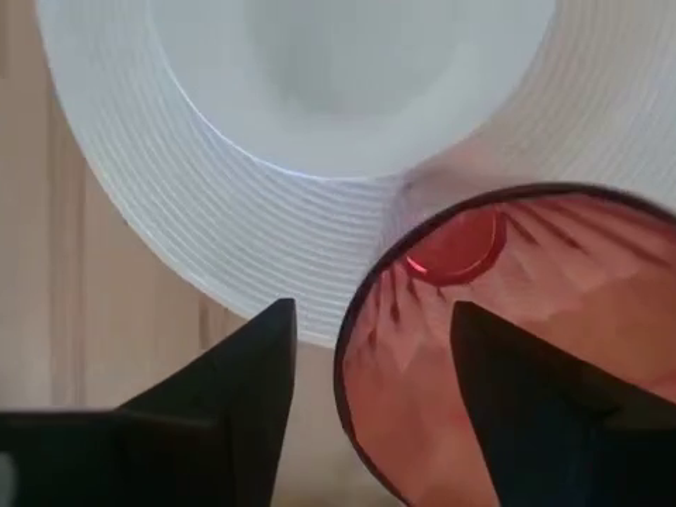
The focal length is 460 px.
Is the spot at pixel (193, 378) further away from the camera than the spot at pixel (496, 66)? True or false?
=> False.
What's the 3D distance the spot at pixel (496, 66) to the spot at pixel (193, 378)? Answer in a sentence.
=> The spot at pixel (193, 378) lies at a distance from the spot at pixel (496, 66) of about 22.9 cm.
Estimate the distance that separates the spot at pixel (213, 366) and the spot at pixel (327, 373). Answer in a sentence.
=> Taking depth into account, the spot at pixel (213, 366) and the spot at pixel (327, 373) are 22.3 cm apart.
